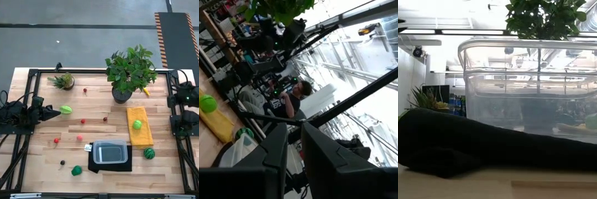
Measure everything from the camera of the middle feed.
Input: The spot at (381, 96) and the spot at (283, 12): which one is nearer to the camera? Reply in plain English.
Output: That would be the spot at (283, 12).
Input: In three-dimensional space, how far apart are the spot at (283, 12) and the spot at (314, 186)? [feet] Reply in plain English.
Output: I'd say 1.3 ft.
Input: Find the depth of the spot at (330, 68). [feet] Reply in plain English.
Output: Roughly 17.2 ft from the viewpoint.
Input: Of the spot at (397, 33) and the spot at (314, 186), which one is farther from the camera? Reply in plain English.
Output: Looks like the spot at (397, 33).
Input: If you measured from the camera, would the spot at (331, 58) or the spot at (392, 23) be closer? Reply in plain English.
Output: Should be the spot at (392, 23).
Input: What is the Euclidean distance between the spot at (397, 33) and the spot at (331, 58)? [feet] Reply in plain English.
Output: Just about 9.0 ft.
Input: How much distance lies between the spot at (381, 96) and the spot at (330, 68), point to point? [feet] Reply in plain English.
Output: About 5.4 ft apart.
